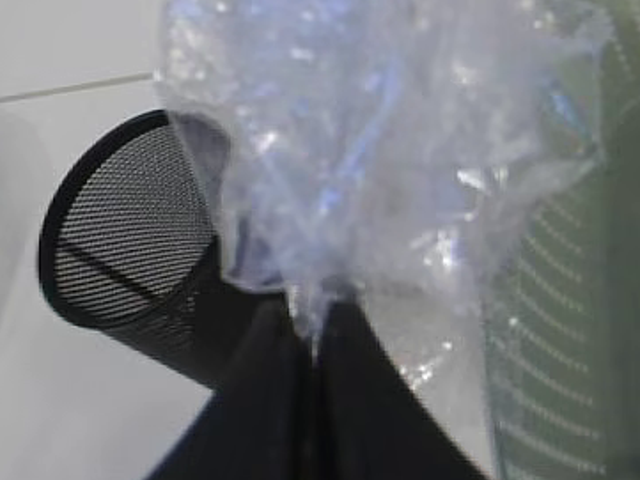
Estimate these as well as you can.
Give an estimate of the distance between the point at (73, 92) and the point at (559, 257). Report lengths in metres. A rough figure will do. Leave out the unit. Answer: 0.33
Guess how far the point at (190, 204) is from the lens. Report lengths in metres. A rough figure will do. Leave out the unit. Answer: 0.35
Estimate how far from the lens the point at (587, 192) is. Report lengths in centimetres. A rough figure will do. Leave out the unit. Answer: 32
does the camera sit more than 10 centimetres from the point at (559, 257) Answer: yes
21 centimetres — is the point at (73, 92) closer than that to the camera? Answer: no
